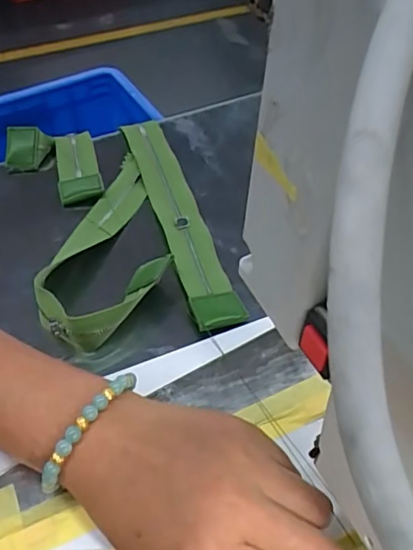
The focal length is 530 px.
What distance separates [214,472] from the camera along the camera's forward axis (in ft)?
0.716

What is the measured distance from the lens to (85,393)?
0.255 m

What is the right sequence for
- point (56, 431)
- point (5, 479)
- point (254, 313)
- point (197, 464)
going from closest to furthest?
point (197, 464)
point (56, 431)
point (5, 479)
point (254, 313)

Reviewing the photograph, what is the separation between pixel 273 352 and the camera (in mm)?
331

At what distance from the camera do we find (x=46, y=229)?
39.5 centimetres

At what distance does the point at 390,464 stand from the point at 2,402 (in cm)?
21.6

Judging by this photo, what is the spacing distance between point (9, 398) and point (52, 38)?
2190 millimetres

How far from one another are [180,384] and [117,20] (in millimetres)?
2248

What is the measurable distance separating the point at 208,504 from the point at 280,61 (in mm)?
163

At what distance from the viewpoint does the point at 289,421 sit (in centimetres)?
30.4

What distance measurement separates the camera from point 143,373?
32.5 cm

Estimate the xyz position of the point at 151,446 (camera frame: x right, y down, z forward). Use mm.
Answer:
(-25, 78, 238)

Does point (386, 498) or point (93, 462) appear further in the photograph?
point (93, 462)

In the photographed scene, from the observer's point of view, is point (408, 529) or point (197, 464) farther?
point (197, 464)

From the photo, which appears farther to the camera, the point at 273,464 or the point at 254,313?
the point at 254,313

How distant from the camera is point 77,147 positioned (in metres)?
0.455

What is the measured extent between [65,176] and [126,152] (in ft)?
0.182

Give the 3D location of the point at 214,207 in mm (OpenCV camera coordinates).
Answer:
(6, -51, 411)

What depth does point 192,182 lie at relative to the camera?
17.26 inches

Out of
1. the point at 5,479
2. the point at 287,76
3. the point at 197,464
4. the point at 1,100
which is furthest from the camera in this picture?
the point at 1,100

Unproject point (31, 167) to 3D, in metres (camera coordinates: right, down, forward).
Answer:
(-0.146, -0.089, 0.439)

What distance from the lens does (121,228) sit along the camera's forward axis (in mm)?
395

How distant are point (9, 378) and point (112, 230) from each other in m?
0.157
